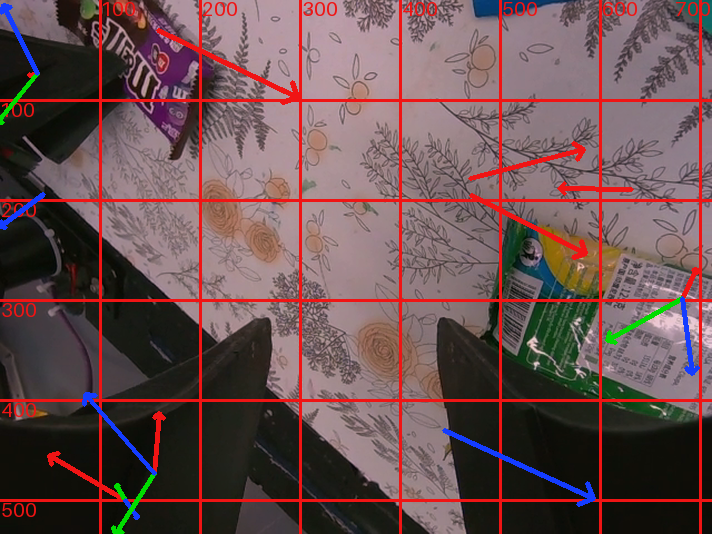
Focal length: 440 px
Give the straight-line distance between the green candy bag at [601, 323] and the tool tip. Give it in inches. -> roughly 4.0 inches
